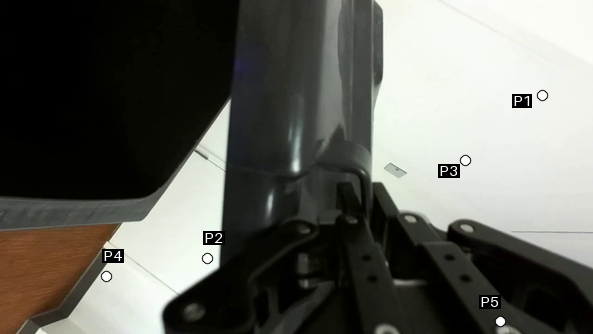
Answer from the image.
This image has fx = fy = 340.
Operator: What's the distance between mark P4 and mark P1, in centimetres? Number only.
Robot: 258
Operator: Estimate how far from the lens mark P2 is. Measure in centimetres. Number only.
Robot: 234
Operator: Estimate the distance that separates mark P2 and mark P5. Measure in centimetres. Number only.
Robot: 243
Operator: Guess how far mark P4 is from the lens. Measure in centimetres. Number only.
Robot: 231
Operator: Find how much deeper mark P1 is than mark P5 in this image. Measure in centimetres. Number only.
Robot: 75
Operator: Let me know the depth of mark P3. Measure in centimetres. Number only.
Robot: 137
